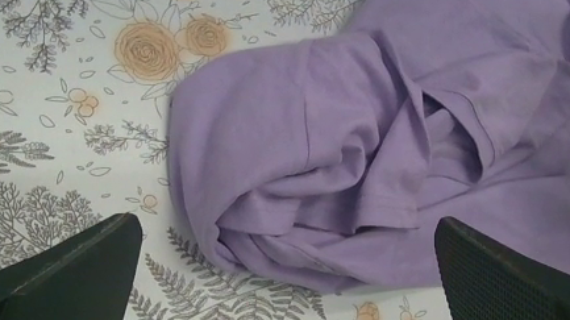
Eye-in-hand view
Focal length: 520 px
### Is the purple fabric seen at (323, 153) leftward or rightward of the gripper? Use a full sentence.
Horizontally, the purple fabric seen at (323, 153) is offset from the gripper to the right.

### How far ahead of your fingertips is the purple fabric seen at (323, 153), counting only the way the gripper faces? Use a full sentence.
Along the gripper's pointing direction, the purple fabric seen at (323, 153) lies ahead of the fingertips by 4.2 inches.

